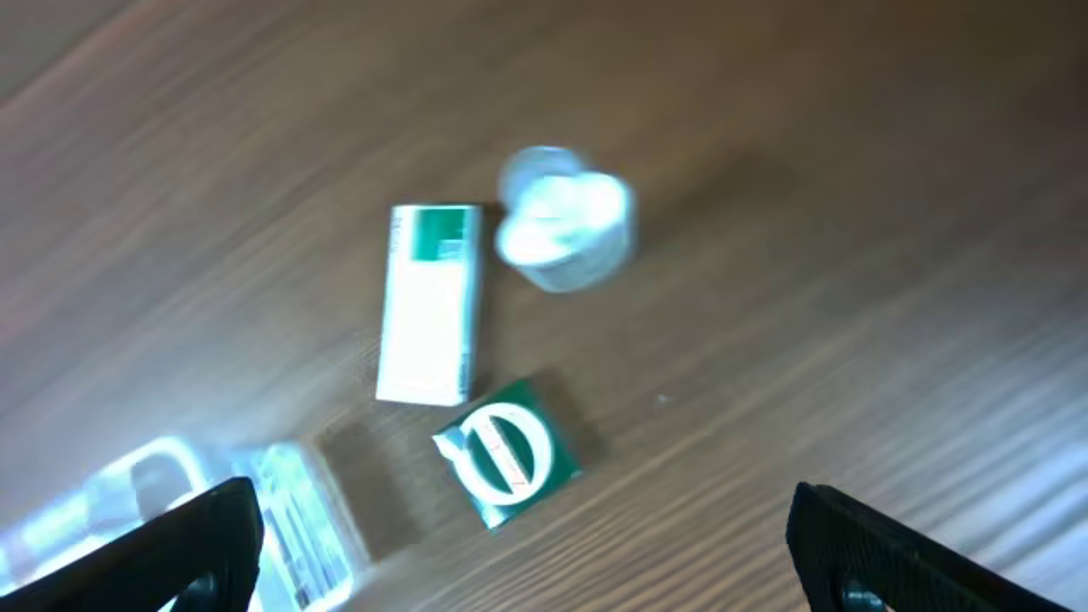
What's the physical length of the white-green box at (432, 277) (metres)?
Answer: 0.119
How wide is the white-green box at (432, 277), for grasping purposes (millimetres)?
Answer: 55
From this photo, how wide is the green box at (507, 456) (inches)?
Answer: 2.4
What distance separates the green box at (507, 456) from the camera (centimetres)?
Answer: 30.8
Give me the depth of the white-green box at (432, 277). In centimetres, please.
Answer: 33.0
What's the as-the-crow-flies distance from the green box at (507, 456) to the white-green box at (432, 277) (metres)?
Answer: 0.113
